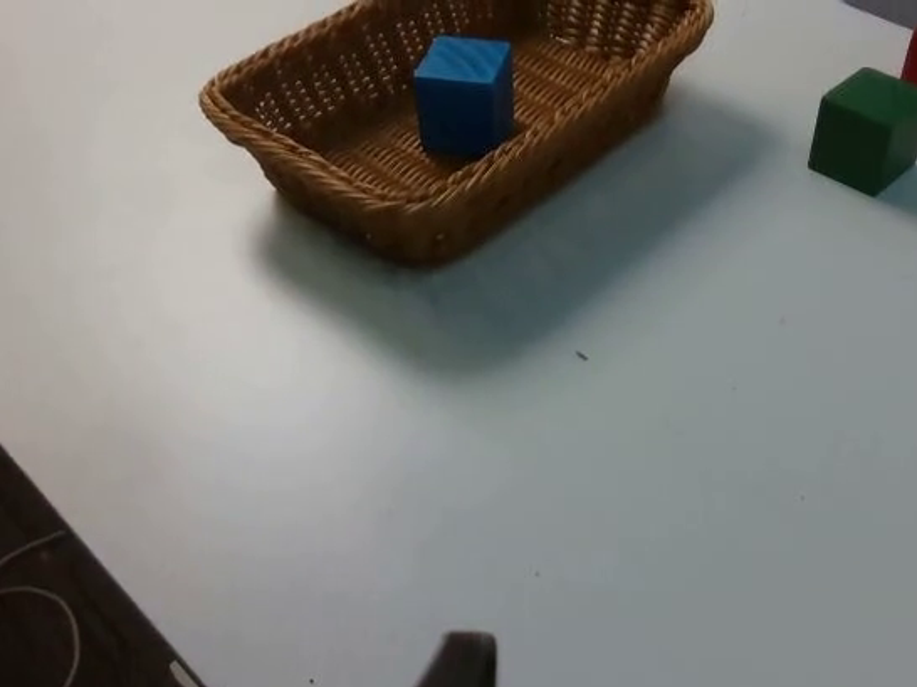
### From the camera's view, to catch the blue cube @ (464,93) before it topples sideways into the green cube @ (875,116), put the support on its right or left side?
right

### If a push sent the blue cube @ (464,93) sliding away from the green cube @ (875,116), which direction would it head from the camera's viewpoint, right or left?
left

